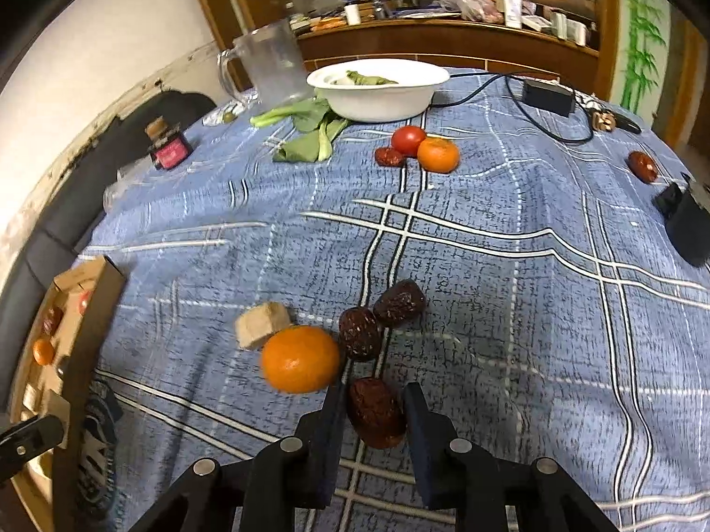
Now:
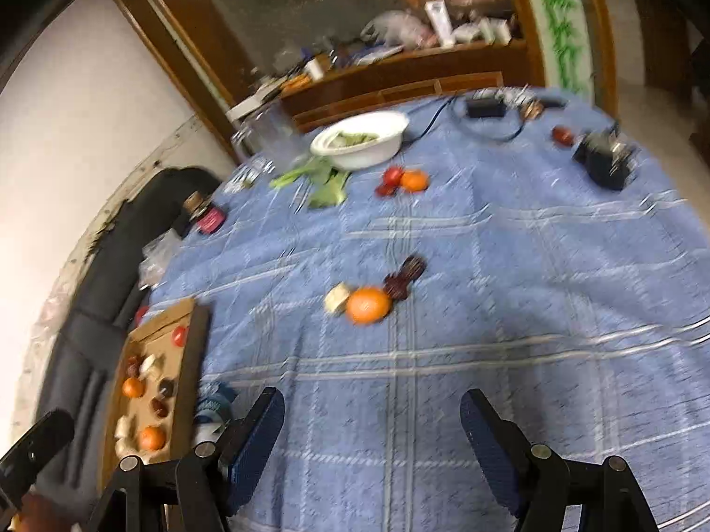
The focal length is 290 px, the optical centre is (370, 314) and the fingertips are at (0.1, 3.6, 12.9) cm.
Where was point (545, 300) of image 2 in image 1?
[599, 433]
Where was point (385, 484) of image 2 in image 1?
out of view
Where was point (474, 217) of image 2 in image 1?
[518, 242]
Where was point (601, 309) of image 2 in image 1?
[658, 462]
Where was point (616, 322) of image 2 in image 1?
[665, 484]
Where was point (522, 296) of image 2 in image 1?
[570, 418]
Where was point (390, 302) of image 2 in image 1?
[342, 360]
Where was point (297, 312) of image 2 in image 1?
[205, 322]
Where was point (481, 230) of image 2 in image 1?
[526, 268]
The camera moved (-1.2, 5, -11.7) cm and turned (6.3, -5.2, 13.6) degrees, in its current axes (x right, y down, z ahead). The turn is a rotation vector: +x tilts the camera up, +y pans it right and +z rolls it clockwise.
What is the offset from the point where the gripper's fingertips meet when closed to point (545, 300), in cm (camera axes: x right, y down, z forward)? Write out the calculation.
Same point in image 1: (599, 433)
Lens distortion: too large to triangulate
Estimated depth ≈ 19.9 cm
Right of the camera ≈ 13.8 cm
Down from the camera ≈ -1.1 cm
From the fingertips = (right, down, depth) − fingertips = (13.8, -1.1, 19.9) − (0.1, 3.6, 12.9) = (13.7, -4.7, 7.0) cm
If I closed now, would that point be between the fingertips? no
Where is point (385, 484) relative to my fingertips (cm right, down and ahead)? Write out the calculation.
Same point in image 1: out of view, so can't triangulate
Estimated depth ≈ 17.9 cm
Right of the camera ≈ 1.0 cm
Down from the camera ≈ 12.0 cm
From the fingertips = (right, down, depth) − fingertips = (1.0, 12.0, 17.9) − (0.1, 3.6, 12.9) = (0.9, 8.4, 5.0) cm
If I closed now, would that point be between the fingertips? no
